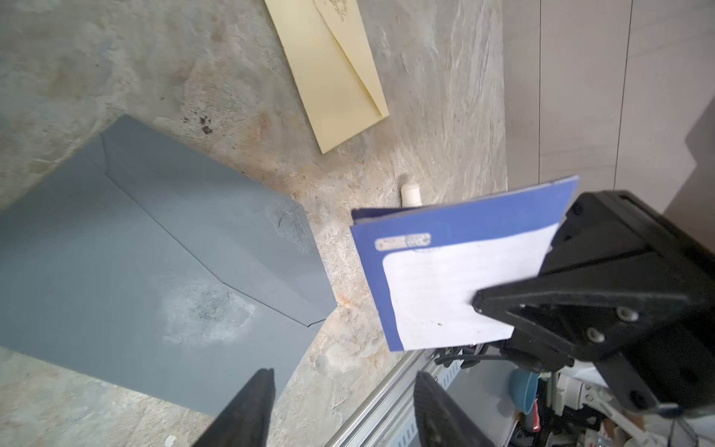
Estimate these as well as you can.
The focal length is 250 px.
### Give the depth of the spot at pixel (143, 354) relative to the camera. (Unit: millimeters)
171 mm

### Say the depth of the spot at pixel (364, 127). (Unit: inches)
11 in

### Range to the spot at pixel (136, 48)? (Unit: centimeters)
16 cm

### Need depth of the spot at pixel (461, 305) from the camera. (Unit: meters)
0.14 m

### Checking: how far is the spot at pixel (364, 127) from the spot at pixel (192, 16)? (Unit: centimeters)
17 cm

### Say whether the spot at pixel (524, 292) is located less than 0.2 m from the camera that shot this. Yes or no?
yes

